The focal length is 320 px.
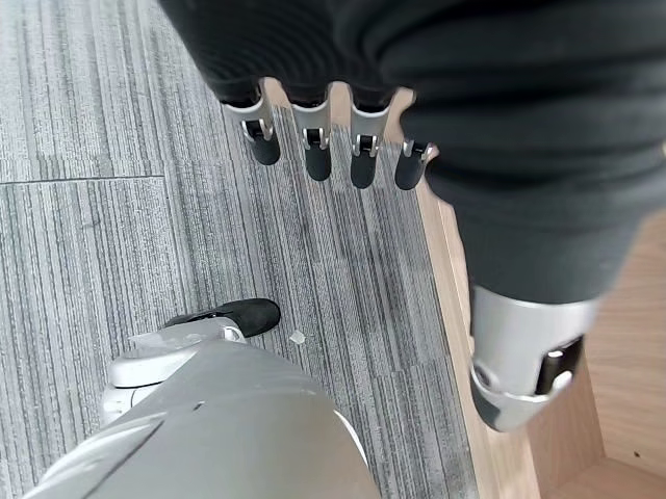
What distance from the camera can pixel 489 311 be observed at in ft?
0.254

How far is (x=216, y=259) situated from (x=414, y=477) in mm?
580

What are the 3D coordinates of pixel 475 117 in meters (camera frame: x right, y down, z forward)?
(0.023, -0.025, 0.055)

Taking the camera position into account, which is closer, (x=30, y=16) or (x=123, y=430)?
(x=123, y=430)

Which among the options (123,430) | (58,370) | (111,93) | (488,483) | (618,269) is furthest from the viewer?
(488,483)

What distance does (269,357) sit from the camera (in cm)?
18.8

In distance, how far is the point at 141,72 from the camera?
0.557 m

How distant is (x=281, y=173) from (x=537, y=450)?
0.786 metres

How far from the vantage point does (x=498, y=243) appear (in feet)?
0.215

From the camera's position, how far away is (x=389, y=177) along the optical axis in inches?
28.51

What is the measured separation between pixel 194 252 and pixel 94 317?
172mm

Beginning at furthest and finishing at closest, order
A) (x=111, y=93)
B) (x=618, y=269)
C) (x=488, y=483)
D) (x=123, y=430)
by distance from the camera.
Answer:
(x=488, y=483), (x=111, y=93), (x=123, y=430), (x=618, y=269)

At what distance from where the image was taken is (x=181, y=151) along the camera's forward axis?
22.30 inches

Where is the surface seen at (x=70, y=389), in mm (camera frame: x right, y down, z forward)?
(-392, 178, 471)

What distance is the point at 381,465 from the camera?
0.635 meters

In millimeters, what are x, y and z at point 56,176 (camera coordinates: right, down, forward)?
(-433, -140, 496)

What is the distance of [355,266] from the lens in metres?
0.666

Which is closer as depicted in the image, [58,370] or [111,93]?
[58,370]

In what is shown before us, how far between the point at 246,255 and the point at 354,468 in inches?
20.48

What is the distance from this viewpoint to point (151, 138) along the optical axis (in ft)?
1.807

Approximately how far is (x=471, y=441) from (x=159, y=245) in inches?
28.65

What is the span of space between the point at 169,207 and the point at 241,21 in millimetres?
555

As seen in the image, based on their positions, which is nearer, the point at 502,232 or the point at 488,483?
the point at 502,232
